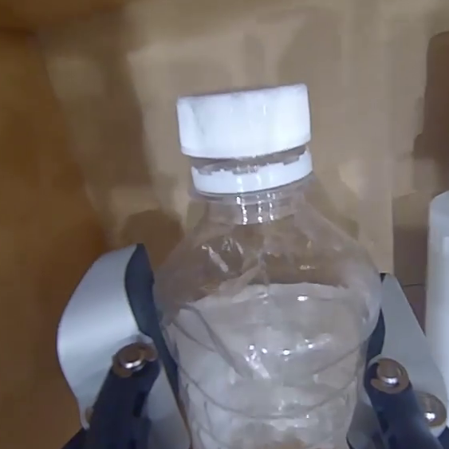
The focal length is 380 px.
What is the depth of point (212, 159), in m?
0.091
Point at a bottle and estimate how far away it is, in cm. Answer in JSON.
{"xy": [269, 299], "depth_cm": 9.0}
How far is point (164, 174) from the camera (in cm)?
14.5
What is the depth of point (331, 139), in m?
0.134
